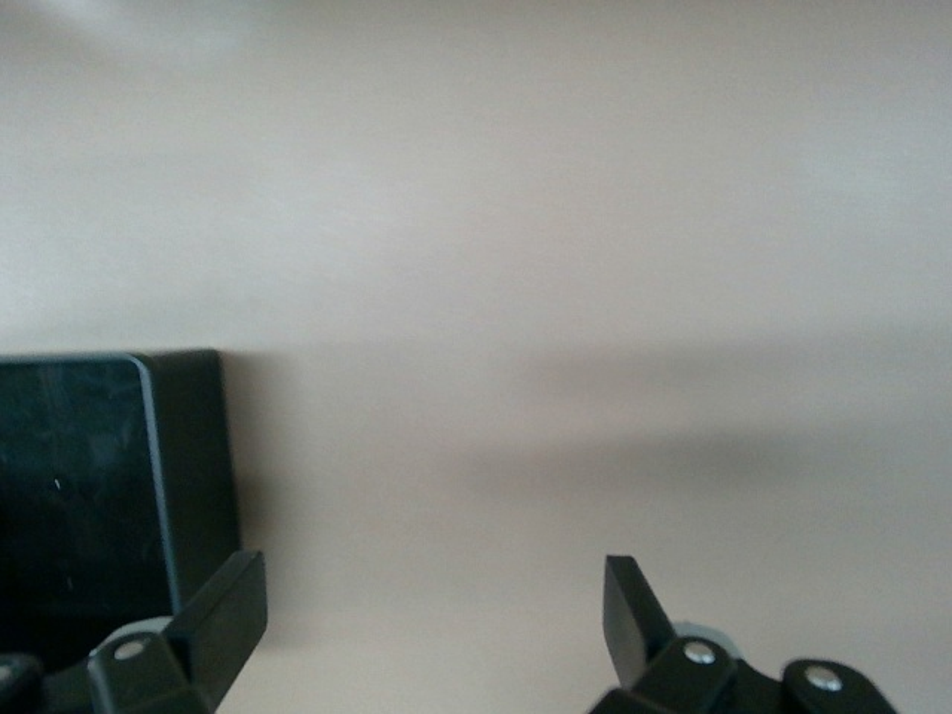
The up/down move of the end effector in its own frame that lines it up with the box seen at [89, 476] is 72 mm down.
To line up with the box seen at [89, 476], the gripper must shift left.
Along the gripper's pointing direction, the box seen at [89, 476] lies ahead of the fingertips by 303 mm.
